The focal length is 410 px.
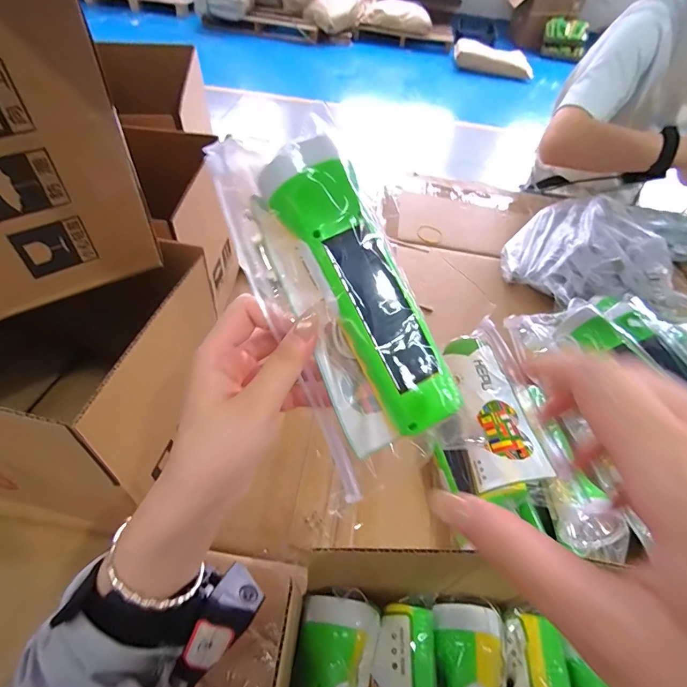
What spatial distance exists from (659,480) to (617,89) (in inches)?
35.23

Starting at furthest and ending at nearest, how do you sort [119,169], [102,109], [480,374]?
[480,374]
[119,169]
[102,109]

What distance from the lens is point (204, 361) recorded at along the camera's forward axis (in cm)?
22.4

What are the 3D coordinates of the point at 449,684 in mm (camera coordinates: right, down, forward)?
(66, 211, 251)

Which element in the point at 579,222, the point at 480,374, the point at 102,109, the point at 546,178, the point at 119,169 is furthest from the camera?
the point at 546,178

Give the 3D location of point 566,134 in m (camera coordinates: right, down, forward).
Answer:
(0.391, -0.366, 0.711)

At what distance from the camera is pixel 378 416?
24.3 centimetres

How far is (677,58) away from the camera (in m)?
0.74

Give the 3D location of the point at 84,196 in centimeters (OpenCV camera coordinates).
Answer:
(-16.2, -9.2, 25.4)

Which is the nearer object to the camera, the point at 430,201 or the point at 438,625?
the point at 438,625

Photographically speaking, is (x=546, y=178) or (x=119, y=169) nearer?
(x=119, y=169)

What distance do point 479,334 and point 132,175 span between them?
38.6 cm

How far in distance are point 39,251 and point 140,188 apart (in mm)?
74

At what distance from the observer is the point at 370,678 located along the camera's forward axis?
24.1cm

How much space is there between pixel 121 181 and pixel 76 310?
28.5 cm

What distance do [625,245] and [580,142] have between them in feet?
0.80

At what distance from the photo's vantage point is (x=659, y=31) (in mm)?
701

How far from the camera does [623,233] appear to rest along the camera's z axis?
59.7 centimetres

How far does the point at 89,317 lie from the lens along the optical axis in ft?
1.61

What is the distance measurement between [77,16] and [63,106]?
0.04 m

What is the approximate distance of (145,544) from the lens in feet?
0.71

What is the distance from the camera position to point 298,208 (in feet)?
0.72
